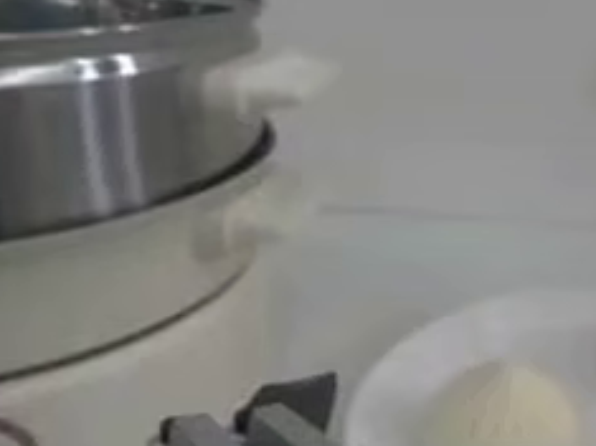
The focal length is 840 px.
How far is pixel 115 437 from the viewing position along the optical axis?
14.80 inches

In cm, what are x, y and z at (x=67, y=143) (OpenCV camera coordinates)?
(-8.1, -2.9, 32.5)

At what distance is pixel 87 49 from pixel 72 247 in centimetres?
7.4

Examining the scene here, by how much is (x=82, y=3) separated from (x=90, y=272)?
0.264 metres

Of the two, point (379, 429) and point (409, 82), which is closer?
point (379, 429)

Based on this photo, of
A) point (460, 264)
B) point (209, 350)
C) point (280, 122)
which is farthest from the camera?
point (280, 122)

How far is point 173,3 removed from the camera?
1.694 ft

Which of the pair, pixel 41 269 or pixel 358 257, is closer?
pixel 41 269

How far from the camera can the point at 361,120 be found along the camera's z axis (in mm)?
744

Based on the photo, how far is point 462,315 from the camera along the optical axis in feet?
1.712

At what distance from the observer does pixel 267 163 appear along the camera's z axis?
0.408 metres

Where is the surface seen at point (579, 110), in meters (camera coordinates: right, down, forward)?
(0.239, -0.096, 0.681)

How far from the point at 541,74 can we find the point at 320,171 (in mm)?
218

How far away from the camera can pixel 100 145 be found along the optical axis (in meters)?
0.331

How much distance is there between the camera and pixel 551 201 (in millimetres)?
714

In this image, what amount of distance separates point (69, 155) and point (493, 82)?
1.494 ft

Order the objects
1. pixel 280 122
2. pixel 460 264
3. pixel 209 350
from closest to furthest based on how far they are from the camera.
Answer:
pixel 209 350
pixel 460 264
pixel 280 122

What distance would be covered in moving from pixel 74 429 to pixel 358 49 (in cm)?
45.1

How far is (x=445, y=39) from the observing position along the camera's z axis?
69.8cm

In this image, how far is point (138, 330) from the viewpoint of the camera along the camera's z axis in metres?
0.369

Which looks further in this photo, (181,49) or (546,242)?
(546,242)

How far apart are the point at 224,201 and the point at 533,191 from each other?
41.5 centimetres

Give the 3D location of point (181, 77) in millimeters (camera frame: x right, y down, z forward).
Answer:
(-45, -59, 348)
